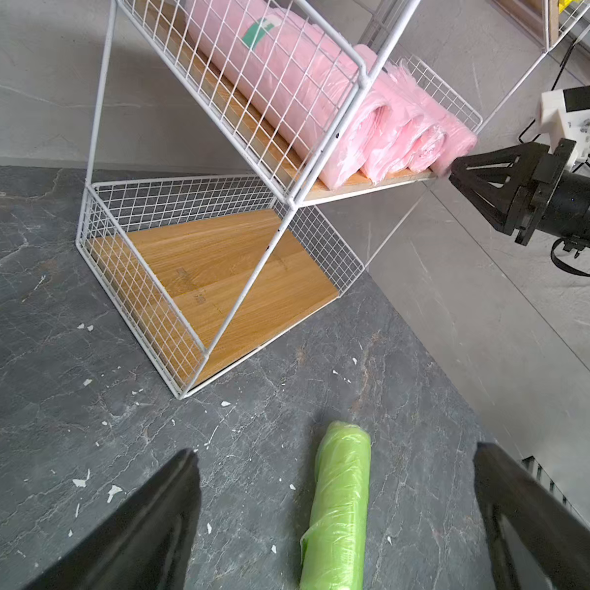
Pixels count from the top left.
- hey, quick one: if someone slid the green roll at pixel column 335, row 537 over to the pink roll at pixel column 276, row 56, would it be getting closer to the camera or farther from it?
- closer
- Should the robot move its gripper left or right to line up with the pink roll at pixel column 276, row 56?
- left
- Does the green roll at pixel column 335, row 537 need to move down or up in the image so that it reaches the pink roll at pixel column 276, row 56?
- up
